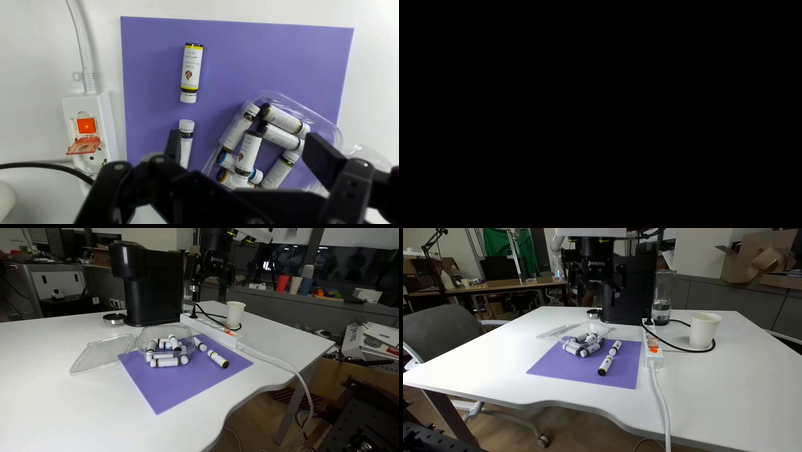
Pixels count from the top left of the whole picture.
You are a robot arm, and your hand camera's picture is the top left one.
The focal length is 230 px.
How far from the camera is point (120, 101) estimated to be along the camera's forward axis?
0.323 meters

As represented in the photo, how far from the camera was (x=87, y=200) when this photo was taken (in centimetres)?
8.7

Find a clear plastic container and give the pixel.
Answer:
(317, 118)

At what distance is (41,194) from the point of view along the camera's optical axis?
350 millimetres

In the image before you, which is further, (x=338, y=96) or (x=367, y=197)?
(x=338, y=96)

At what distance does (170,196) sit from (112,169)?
29 millimetres

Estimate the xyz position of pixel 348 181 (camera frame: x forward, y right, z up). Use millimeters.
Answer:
(93, 60, -28)

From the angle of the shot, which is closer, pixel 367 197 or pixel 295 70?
pixel 367 197

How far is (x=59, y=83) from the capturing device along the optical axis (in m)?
0.308

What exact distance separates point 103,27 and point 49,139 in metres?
0.179

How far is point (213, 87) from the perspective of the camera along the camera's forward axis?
0.328 m

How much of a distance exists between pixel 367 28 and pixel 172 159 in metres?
0.361

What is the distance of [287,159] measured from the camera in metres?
0.343

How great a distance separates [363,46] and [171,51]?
27.8cm

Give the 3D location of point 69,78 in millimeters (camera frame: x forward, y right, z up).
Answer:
(308, -176, 47)

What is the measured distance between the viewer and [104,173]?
0.335 feet

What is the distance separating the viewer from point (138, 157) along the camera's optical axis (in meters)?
0.347

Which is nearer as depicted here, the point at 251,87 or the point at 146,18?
the point at 146,18
